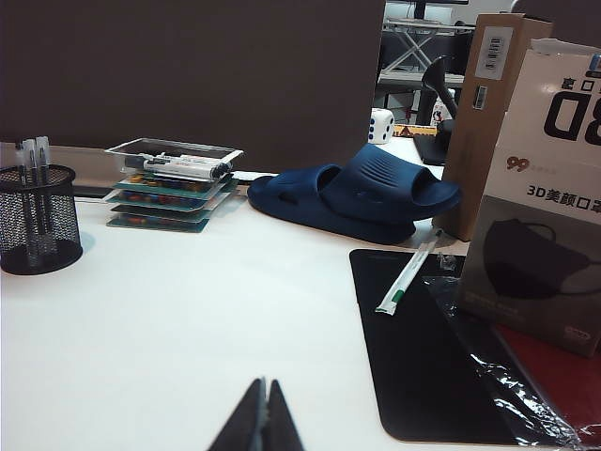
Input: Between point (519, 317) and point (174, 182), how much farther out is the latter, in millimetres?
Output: 212 mm.
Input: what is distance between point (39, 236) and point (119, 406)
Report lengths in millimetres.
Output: 238 mm.
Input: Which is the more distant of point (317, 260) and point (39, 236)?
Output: Point (317, 260).
